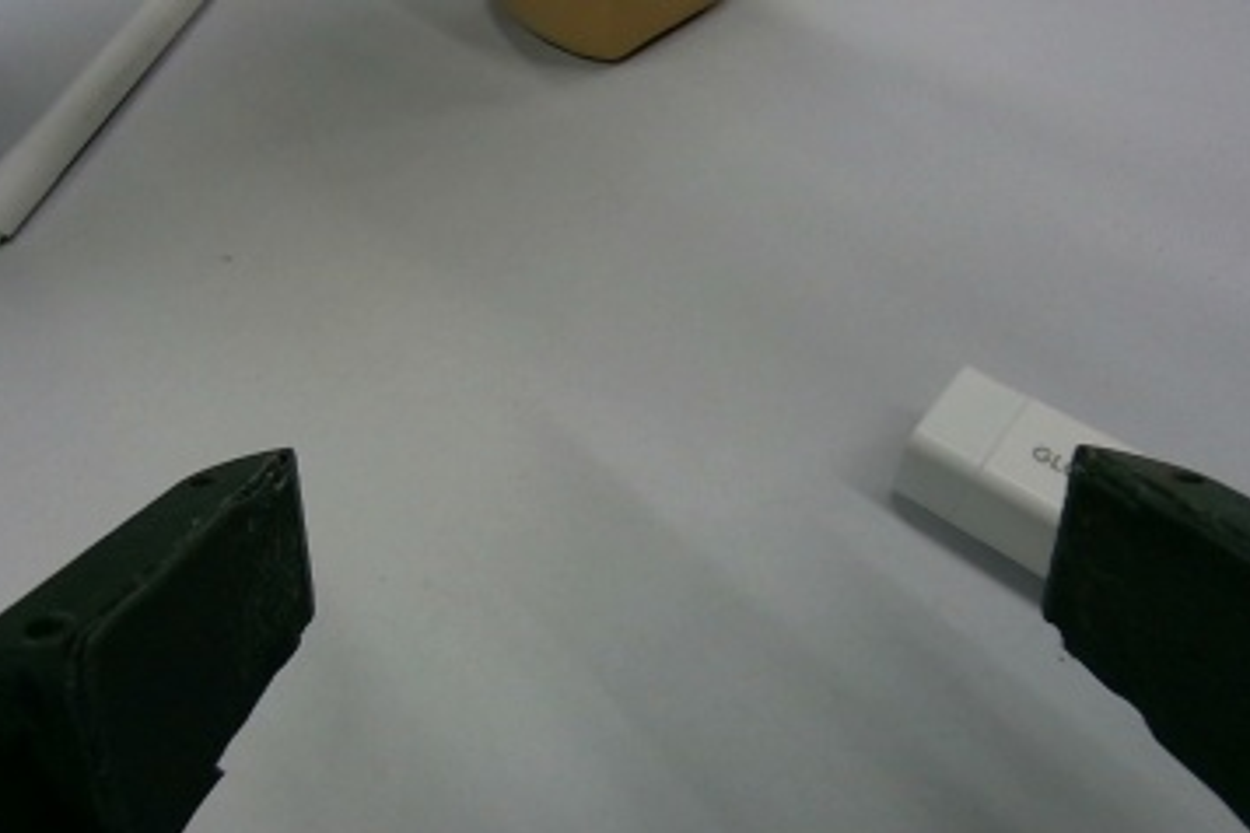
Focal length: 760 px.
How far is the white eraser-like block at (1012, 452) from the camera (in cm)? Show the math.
Actual span ≈ 2.4 cm
Edge pixels: (967, 534), (1041, 403)
Span in the image = sqrt((1041 - 967)^2 + (534 - 403)^2) = 150 px
Depth = focal length * actual span / span in the image = 760 * 2.4 / 150 = 12.2 cm
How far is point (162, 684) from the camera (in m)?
0.065
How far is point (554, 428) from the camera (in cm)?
15.5
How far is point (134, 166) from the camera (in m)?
0.222
